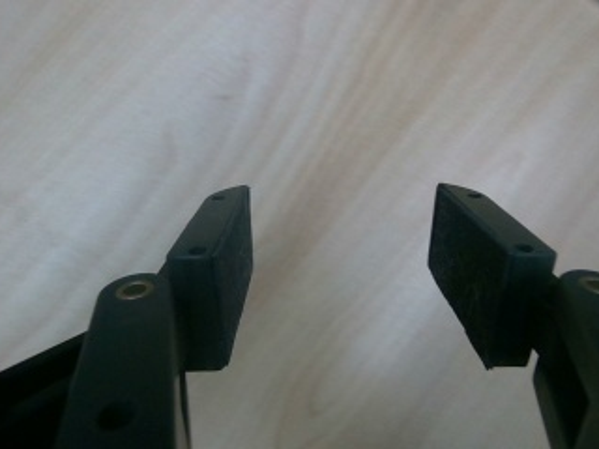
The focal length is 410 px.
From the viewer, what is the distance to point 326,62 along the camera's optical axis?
7.29 inches

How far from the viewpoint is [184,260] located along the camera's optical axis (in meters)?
0.078

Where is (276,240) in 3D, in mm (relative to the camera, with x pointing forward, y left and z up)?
(176, 10, -7)

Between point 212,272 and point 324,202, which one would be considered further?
point 324,202

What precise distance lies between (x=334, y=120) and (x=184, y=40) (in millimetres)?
76

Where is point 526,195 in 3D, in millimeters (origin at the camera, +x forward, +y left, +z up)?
(184, -106, 14)

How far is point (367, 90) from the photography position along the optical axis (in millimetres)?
185

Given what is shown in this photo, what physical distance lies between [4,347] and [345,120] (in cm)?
16.9

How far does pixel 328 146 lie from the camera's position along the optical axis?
181 millimetres

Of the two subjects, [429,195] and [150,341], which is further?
[429,195]

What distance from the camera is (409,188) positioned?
18.1cm

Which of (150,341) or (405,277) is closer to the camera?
(150,341)

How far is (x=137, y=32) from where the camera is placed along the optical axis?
0.597 ft

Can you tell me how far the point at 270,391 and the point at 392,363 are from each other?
0.053m

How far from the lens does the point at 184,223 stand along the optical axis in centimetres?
17.4

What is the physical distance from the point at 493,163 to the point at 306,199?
89 millimetres

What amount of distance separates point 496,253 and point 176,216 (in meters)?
0.132

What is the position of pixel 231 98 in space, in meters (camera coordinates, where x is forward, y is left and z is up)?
(0.181, 0.030, 0.056)

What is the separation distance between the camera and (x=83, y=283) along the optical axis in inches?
6.68

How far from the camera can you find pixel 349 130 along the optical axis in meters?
0.182

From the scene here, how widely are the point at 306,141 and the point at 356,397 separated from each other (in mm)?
113
